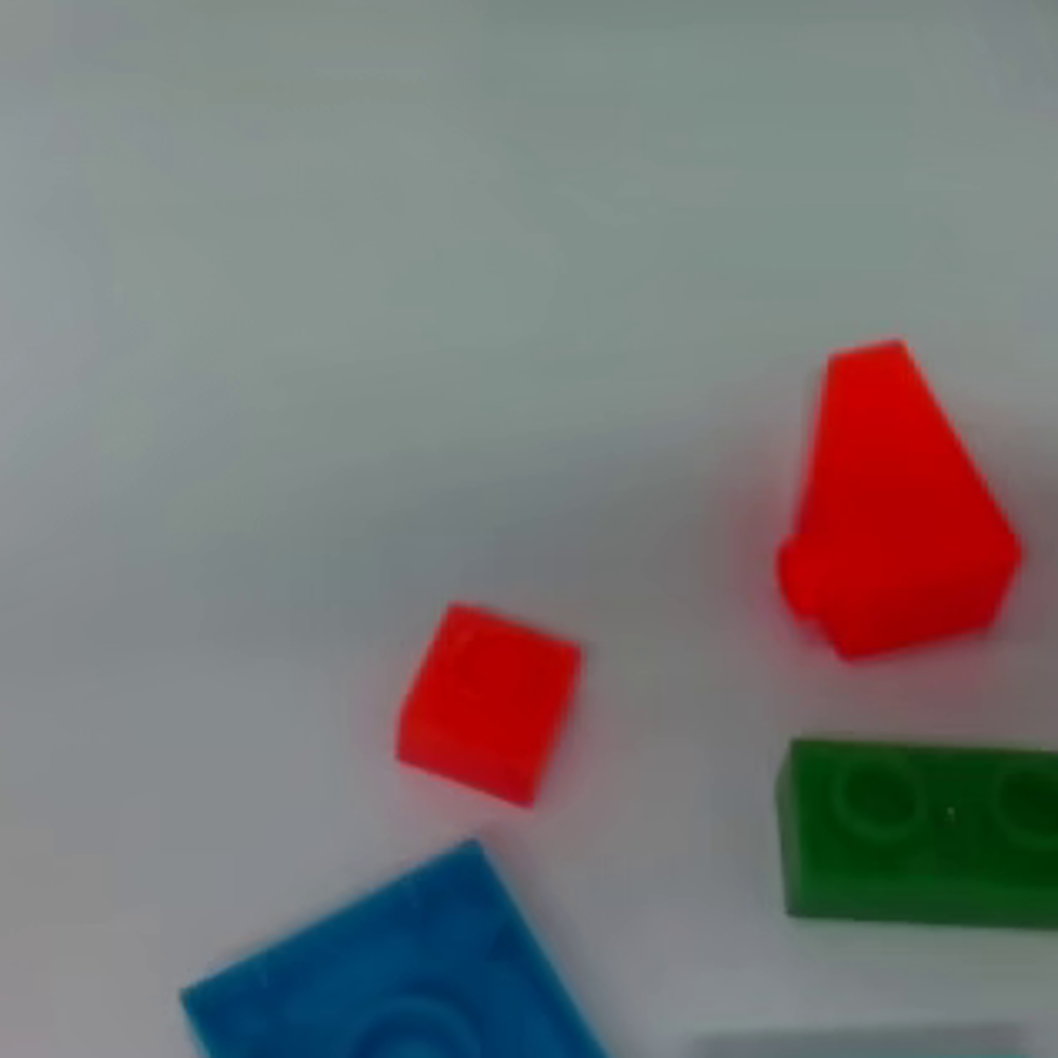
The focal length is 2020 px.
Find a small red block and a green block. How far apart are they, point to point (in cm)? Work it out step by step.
Small red block: at (485, 715), depth ≈ 20.8 cm
Green block: at (892, 832), depth ≈ 20.2 cm
Gap in the image plane ≈ 4.2 cm
Depth gap = 20.8 - 20.2 = 0.6 cm
Distance = √(gap in the image plane² + depth gap²) = √(4.2² + 0.6²) = 4.2 cm
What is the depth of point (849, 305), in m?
0.259
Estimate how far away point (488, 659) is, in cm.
21.4
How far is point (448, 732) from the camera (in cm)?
20.6
